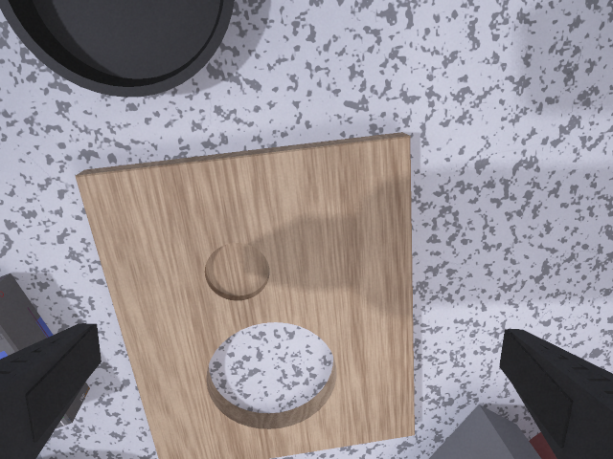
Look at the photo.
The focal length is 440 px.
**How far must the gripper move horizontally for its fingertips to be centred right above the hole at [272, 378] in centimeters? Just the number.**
5.4

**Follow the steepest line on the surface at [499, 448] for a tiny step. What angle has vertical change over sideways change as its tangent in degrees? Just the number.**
90

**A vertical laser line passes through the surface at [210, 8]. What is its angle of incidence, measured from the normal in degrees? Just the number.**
0

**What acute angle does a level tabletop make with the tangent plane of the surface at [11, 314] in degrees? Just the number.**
90

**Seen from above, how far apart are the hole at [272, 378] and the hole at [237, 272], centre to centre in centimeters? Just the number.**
4.9

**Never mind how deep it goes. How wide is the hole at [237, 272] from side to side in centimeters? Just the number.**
2.3

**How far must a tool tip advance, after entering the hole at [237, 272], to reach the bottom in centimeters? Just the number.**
0.4

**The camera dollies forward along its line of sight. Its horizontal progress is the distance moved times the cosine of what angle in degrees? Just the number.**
69

